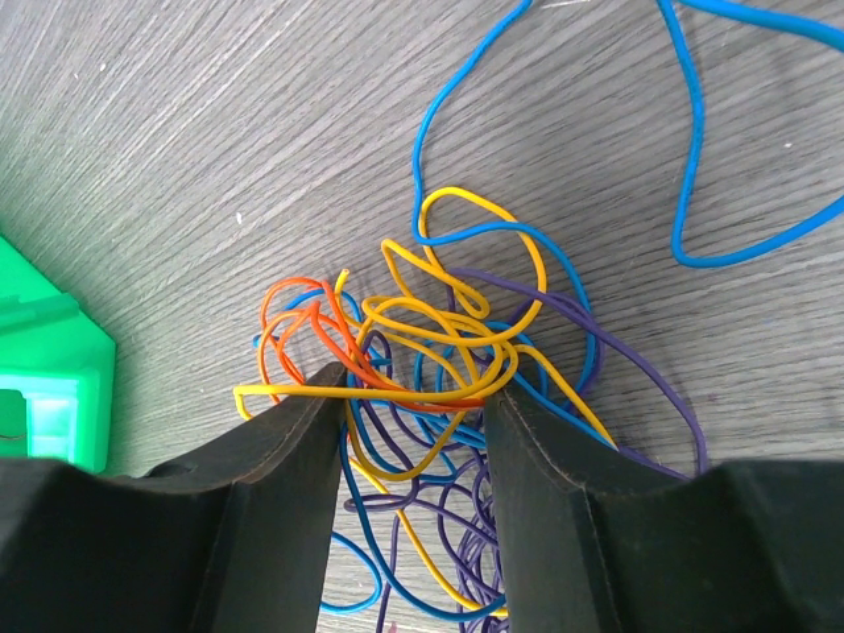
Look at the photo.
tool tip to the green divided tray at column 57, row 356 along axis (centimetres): 5.6
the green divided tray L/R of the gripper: left
